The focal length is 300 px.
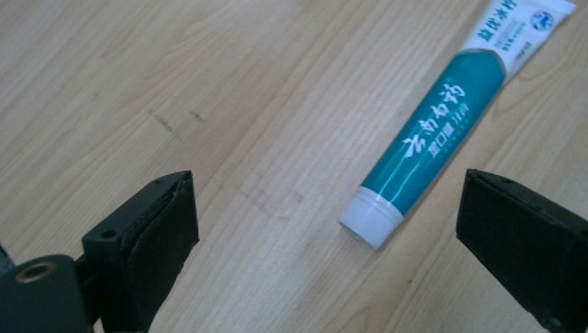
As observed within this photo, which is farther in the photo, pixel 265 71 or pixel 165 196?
pixel 265 71

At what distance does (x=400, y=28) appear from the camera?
21.3 cm

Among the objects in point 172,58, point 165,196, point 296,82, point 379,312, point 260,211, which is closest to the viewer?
point 165,196

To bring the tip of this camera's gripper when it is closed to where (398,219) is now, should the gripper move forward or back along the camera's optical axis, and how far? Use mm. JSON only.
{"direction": "forward", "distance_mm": 43}

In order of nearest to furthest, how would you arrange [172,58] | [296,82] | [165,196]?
[165,196], [296,82], [172,58]

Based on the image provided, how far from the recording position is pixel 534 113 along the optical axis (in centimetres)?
17.9

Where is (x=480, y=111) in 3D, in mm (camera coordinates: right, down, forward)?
(106, -31, 170)

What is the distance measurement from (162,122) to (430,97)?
0.188 metres

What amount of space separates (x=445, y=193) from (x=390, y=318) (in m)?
0.078

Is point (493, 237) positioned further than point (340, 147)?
No

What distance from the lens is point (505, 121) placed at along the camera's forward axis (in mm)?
181

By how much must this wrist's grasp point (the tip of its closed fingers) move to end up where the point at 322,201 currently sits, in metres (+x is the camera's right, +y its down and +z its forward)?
(0.008, 0.015, 0.076)

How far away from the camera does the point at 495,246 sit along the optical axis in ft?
0.265

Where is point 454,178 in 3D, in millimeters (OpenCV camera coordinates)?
(95, 7, 178)

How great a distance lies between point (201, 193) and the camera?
0.208m

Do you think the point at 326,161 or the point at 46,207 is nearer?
the point at 326,161

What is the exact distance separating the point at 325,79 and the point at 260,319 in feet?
0.532

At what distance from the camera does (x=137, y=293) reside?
2.47 inches

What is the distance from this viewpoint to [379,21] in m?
0.218

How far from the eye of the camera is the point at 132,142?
0.232 m

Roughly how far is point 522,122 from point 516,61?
0.118 ft

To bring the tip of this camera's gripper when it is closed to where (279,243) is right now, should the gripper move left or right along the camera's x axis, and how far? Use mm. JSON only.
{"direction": "left", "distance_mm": 19}

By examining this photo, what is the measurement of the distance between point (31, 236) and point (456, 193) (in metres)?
0.303

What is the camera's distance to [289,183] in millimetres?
197

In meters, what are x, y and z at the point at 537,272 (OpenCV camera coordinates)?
(0.056, 0.024, 0.069)

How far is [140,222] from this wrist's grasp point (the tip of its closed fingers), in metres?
0.065

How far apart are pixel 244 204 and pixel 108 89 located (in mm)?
161
